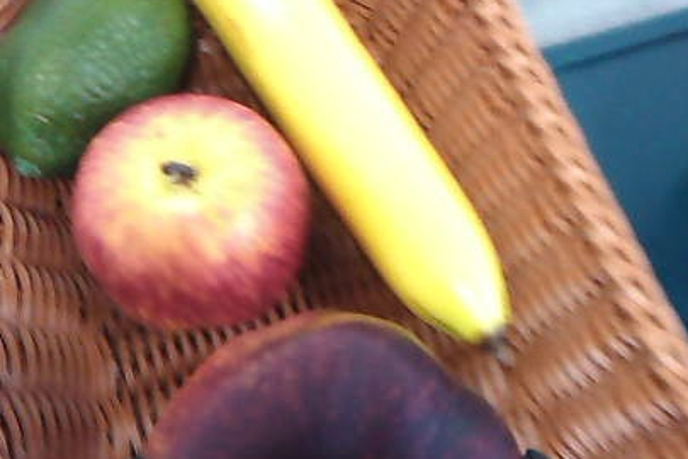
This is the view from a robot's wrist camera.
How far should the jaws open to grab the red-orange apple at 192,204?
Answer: 6.9 cm
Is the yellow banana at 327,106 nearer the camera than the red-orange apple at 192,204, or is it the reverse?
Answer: the red-orange apple
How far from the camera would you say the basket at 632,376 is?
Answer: 22.2 cm
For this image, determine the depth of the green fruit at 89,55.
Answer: 24.3 cm
